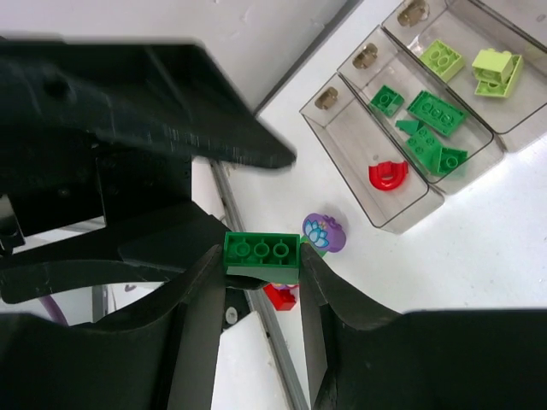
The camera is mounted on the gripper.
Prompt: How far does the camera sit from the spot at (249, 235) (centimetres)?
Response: I'd estimate 14.1 cm.

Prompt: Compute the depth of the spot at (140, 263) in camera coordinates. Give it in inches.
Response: The camera is 6.0 in from the spot at (140, 263).

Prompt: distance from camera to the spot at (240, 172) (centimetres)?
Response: It's about 68.7 cm away.

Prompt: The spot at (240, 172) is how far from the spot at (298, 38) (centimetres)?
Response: That's roughly 29.5 cm.

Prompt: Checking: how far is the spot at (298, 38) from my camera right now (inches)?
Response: About 26.7 in.

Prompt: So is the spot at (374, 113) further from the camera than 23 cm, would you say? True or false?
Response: true

